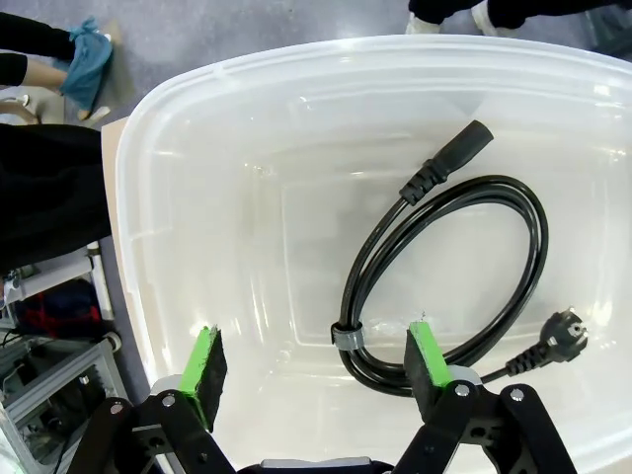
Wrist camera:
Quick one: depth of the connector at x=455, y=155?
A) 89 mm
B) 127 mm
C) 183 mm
C
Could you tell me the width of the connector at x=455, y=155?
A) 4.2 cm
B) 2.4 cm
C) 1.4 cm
C
